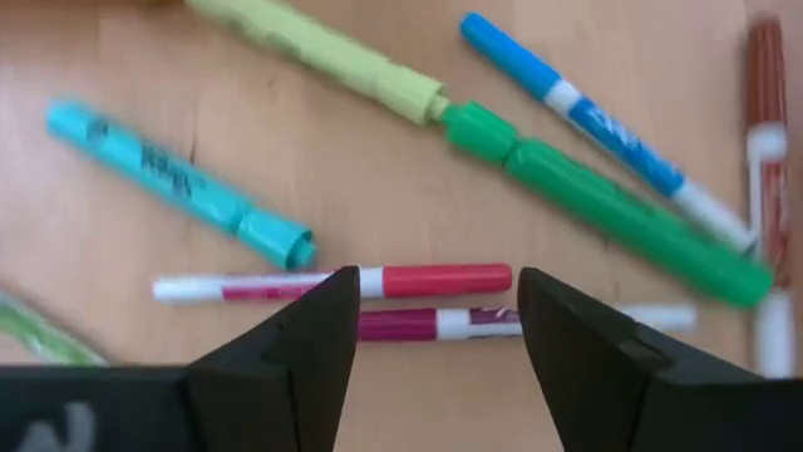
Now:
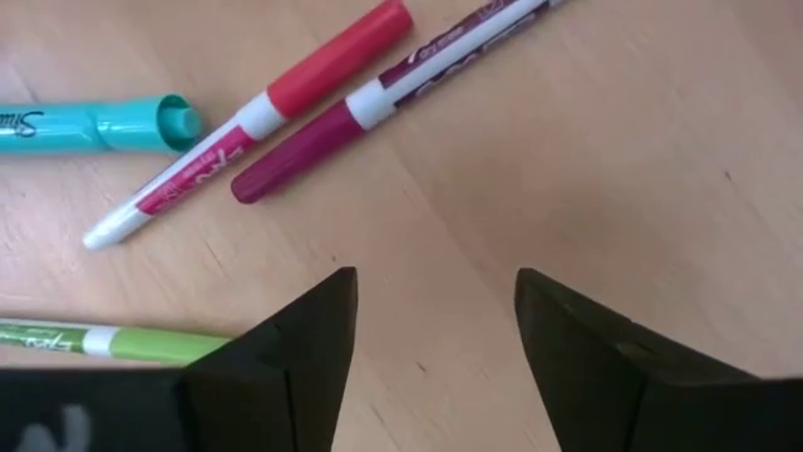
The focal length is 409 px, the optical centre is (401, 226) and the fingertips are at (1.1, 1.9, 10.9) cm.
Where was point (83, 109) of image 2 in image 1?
[236, 202]
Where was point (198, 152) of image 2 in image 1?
[303, 281]
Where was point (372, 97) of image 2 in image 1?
[458, 322]
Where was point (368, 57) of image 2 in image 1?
[467, 290]
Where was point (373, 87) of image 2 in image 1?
[462, 315]
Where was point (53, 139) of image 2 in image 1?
[197, 208]
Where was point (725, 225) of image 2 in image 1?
out of view
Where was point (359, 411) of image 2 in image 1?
out of view
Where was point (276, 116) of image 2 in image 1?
[380, 292]
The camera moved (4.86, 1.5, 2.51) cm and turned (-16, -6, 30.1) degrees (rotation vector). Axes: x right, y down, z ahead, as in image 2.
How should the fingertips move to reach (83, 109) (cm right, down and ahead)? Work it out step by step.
In image 1: (236, 202)
Lens distortion: small
Corrected for the turn = (236, 202) rotated by (16, 6, -30.1) degrees = (260, 168)
Shift in x = 260 − 83 = 177 px
Pixels from centre = 260 − 401 = -141 px
Depth = (focal length × move right − pixels from centre × move ahead) / shift = (409 × 4.86 − (-141) × 2.51) / 177 = (1987.74 − (-353.91)) / 177 = 2341.65 / 177 = 13.2 cm
Right of the camera = (x − centre x) × depth / focal length = (83 − 401) × 13.2 / 409 = -10.3 cm
Down from the camera = (y − centre y) × depth / focal length = (109 − 226) × 13.2 / 409 = -3.8 cm
From the fingertips = (right, down, depth) − fingertips = (-10.3, -3.8, 13.2) − (1.1, 1.9, 10.9) = (-11.4, -5.7, 2.3) cm
Would the fingertips close on that exact spot? no
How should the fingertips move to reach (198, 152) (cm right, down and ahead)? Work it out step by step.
In image 1: (303, 281)
Lens distortion: small
Corrected for the turn = (303, 281) rotated by (16, 6, -30.1) degrees = (357, 201)
Shift in x = 357 − 198 = 159 px
Pixels from centre = 357 − 401 = -44 px
Depth = (focal length × move right − pixels from centre × move ahead) / shift = (409 × 4.86 − (-44) × 2.51) / 159 = (1987.74 − (-110.44)) / 159 = 2098.18 / 159 = 13.2 cm
Right of the camera = (x − centre x) × depth / focal length = (198 − 401) × 13.2 / 409 = -6.6 cm
Down from the camera = (y − centre y) × depth / focal length = (152 − 226) × 13.2 / 409 = -2.4 cm
From the fingertips = (right, down, depth) − fingertips = (-6.6, -2.4, 13.2) − (1.1, 1.9, 10.9) = (-7.7, -4.3, 2.3) cm
Would the fingertips close on that exact spot? no
